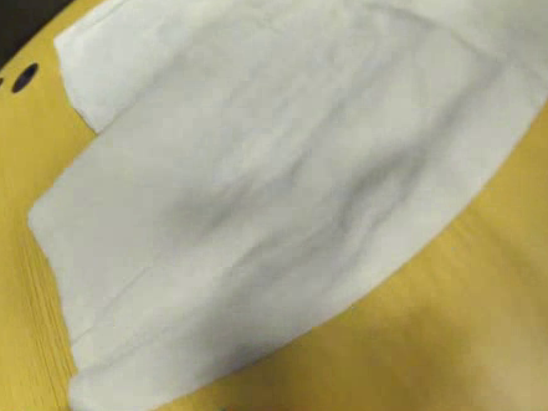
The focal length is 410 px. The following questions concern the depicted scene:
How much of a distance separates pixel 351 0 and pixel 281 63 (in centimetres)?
9.0

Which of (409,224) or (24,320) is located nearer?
(409,224)

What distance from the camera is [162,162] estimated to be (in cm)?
25.1

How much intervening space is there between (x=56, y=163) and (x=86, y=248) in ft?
0.385

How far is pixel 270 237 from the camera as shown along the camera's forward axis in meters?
0.200

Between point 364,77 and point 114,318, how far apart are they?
0.716 ft

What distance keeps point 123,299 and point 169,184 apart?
3.36 inches

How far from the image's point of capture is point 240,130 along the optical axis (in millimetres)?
243

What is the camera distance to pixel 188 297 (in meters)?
0.195

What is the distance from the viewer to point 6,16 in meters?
0.428

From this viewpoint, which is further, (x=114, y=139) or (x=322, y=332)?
(x=114, y=139)

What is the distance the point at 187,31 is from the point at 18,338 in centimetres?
32.3

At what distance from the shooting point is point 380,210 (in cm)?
18.9

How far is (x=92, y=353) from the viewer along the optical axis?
193 millimetres

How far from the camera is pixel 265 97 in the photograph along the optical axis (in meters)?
0.249

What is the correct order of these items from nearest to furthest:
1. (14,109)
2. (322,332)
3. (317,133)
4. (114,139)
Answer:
(322,332) → (317,133) → (114,139) → (14,109)

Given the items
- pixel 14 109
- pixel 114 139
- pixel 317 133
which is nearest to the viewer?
pixel 317 133

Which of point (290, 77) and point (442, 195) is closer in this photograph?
point (442, 195)

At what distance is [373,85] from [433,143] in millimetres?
56

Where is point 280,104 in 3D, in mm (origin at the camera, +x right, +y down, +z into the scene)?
(7, -70, 242)

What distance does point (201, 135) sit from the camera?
251 millimetres

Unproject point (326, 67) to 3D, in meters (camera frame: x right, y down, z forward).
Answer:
(0.040, -0.098, 0.244)

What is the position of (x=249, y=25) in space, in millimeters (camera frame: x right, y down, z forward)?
(-7, -163, 294)
